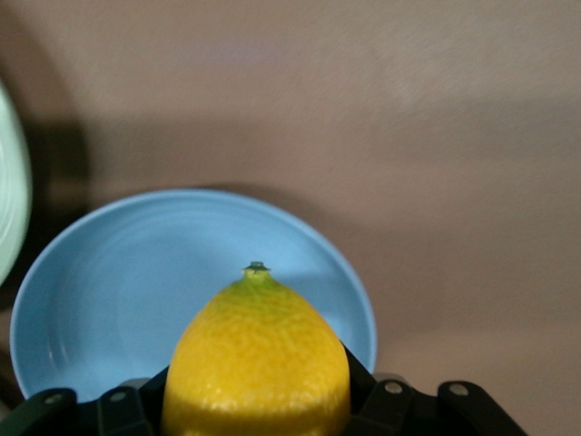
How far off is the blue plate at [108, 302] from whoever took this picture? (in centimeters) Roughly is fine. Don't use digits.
twenty centimetres

